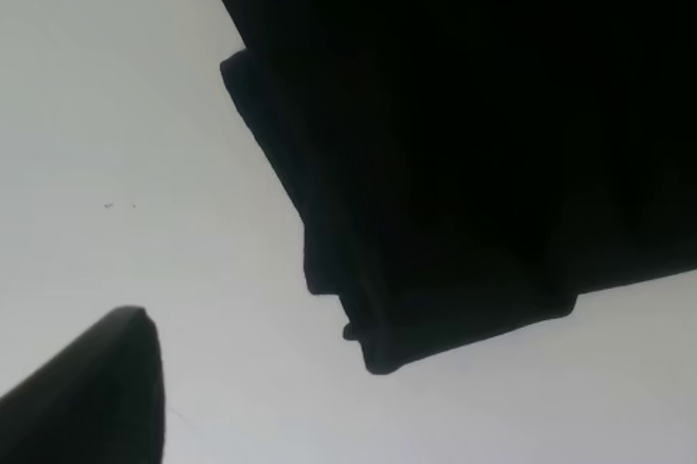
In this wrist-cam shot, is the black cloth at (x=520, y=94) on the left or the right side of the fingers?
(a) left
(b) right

b

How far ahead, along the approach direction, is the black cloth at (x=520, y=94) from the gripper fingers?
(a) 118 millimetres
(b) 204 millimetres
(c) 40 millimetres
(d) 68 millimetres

a

